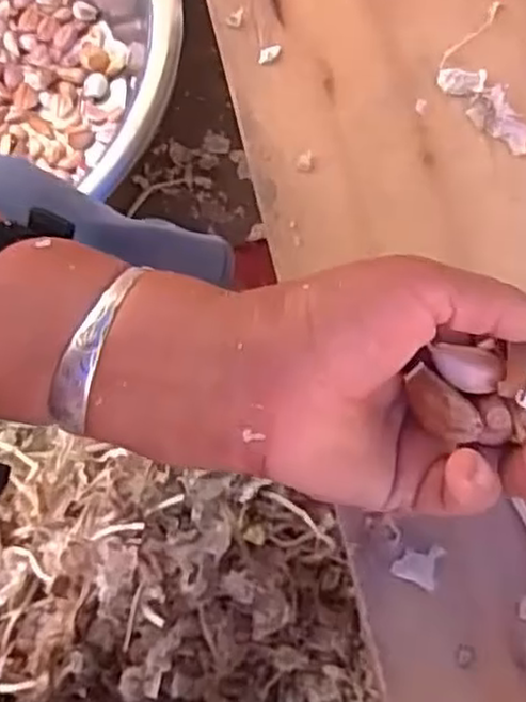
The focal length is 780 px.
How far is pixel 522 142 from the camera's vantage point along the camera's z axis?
362mm

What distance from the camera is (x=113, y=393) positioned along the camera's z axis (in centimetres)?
27.0

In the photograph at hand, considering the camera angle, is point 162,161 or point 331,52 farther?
point 162,161

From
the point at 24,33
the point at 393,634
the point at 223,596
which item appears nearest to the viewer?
the point at 393,634

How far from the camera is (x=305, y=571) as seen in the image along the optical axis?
69.7 cm

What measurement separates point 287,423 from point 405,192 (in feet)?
0.494

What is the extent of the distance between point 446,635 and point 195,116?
624mm

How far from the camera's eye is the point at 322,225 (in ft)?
1.187

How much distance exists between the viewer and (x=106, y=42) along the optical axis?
79.5cm

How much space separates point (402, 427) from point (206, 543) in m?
0.409

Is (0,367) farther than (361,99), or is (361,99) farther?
(361,99)

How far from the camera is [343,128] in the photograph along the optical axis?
14.46 inches

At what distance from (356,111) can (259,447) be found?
18.4 centimetres

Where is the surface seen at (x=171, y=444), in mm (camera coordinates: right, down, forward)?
(-31, 30, 274)

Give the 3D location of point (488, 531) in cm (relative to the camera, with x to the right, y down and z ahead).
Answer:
(9.2, 7.1, 34.3)

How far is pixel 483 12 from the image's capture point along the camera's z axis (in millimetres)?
373

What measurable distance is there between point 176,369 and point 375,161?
161 mm

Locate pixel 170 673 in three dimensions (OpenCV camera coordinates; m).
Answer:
(-0.075, 0.248, 0.681)

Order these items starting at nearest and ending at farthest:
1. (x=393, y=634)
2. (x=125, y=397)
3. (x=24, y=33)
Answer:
(x=125, y=397)
(x=393, y=634)
(x=24, y=33)

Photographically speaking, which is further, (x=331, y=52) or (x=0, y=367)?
(x=331, y=52)

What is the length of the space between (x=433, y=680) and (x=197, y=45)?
0.646 meters

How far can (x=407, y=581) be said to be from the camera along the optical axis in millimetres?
341

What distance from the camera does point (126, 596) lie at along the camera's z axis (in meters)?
0.670
